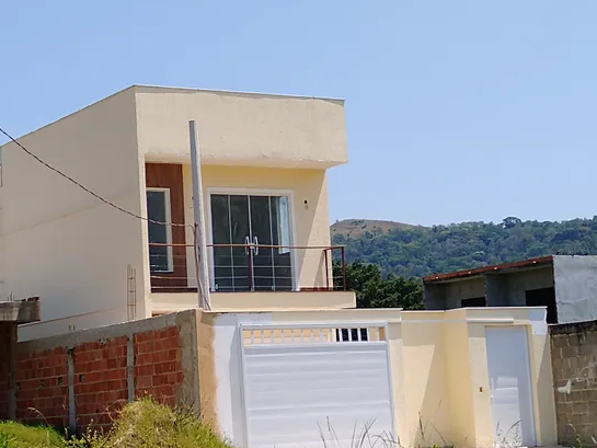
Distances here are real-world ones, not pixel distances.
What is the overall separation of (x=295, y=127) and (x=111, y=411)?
709 centimetres

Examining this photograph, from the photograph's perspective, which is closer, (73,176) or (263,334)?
(263,334)

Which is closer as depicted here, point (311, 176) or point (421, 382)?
point (421, 382)

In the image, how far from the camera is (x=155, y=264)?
70.0 feet

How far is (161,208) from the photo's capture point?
21.9m

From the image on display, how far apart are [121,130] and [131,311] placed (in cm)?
331

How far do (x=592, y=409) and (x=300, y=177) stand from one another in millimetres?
7252

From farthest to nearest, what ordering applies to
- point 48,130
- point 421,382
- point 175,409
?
point 48,130 > point 421,382 > point 175,409

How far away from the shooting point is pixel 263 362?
17259 mm

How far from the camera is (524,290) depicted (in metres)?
27.8

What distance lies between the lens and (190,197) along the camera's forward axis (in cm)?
2206

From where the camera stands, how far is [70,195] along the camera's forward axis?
22.5 metres

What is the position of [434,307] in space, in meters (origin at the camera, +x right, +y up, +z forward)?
(3.56, -2.19, 30.54)

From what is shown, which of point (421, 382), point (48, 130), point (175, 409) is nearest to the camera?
point (175, 409)

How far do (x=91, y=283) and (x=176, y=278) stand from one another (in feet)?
5.53

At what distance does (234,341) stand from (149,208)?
5.48m

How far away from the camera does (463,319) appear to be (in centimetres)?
1978

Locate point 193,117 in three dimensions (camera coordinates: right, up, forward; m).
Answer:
(-1.94, 1.96, 21.29)

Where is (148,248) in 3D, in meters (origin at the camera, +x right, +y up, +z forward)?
(-2.69, -0.43, 20.65)

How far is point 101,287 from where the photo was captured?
21389 mm

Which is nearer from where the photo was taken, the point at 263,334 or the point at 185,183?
the point at 263,334

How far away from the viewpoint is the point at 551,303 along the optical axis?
27.0m

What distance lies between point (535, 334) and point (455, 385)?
1828mm
